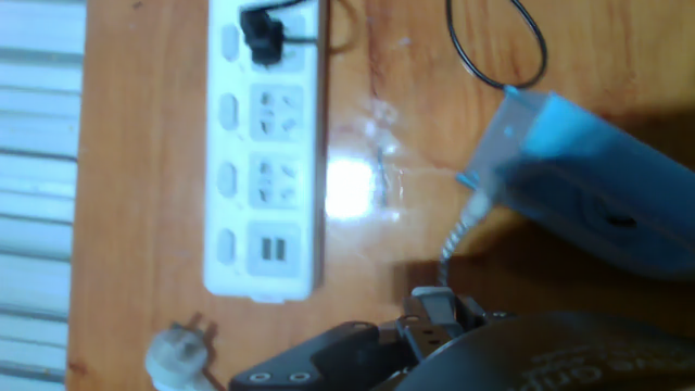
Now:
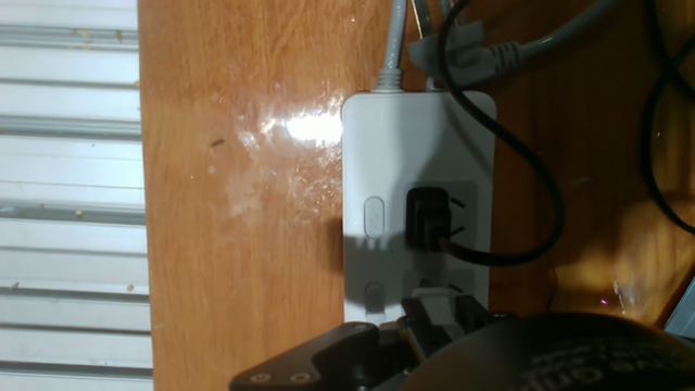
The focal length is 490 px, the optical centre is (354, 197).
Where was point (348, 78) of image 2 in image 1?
out of view
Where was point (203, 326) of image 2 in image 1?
[116, 154]
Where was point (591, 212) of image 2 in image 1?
[414, 70]
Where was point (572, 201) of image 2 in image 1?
[400, 60]
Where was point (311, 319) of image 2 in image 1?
[197, 152]
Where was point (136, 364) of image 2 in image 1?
[64, 185]
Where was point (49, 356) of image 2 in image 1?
[2, 176]
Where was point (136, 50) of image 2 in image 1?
out of view
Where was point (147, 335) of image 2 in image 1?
[74, 161]
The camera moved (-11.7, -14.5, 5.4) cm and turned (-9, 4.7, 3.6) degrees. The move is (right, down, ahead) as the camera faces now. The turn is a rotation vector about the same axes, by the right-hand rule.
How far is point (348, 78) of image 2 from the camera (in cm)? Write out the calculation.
Match in image 1: out of view, so can't triangulate
Depth by eye ≈ 24.8 cm
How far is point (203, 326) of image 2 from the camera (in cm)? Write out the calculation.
Match in image 1: (116, 154)
Lens distortion: small
Without the rotation = (116, 154) rotated by (9, -4.7, -3.6) degrees = (52, 89)
Disparity in y = 89 - 326 = -237 px
Pixels from centre = 89 - 197 = -108 px
Depth = (focal length * move down - pixels from centre * move ahead) / disparity = (490 * (-14.5) - (-108) * 5.4) / (-237) = (-7105 - (-583.2)) / (-237) = -6521.8 / (-237) = 27.5 cm
